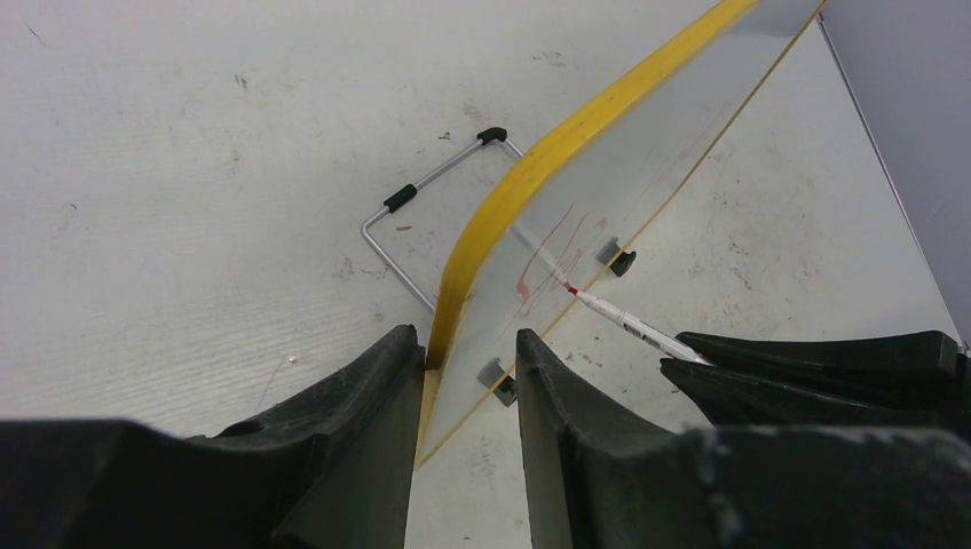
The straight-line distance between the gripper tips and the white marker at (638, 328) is 17 cm.
